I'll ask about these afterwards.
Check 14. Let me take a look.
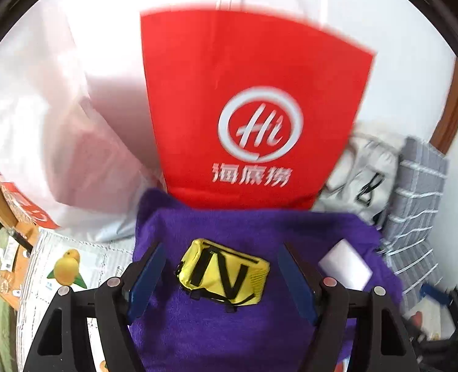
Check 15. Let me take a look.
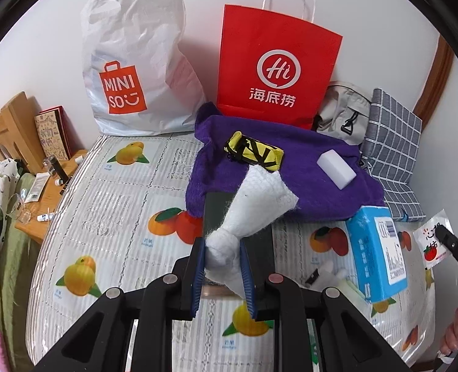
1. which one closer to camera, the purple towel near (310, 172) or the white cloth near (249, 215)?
The white cloth.
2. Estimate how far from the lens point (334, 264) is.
~24.8 centimetres.
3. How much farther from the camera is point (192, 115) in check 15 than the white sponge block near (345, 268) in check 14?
14.9 centimetres.
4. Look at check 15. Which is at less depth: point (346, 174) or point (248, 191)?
Point (248, 191).
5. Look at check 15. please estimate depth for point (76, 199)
~25.2 centimetres.
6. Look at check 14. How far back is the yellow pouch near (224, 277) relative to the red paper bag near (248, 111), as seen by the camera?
~3.9 centimetres.
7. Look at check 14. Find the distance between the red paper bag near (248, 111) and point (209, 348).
~26.0 centimetres.
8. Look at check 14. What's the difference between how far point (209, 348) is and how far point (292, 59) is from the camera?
~2.5 centimetres.
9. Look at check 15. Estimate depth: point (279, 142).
~39.8 centimetres.
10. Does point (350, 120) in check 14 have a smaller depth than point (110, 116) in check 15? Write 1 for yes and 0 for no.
1
